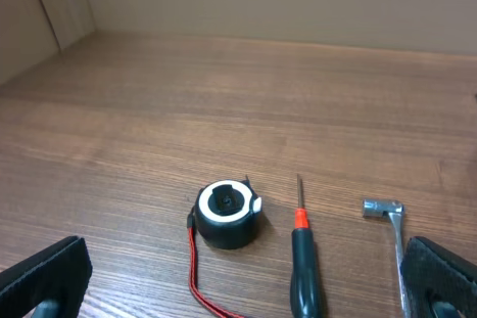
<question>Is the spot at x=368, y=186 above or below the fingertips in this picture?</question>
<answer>Above.</answer>
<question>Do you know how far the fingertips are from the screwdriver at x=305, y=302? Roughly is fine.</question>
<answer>15 cm.</answer>
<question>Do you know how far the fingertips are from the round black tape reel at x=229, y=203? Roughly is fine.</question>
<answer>18 cm.</answer>
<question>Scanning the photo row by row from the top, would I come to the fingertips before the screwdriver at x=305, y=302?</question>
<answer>Yes.</answer>
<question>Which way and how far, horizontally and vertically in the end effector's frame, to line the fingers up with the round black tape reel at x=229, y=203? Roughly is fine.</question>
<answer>2 cm to the left, then 10 cm down.</answer>
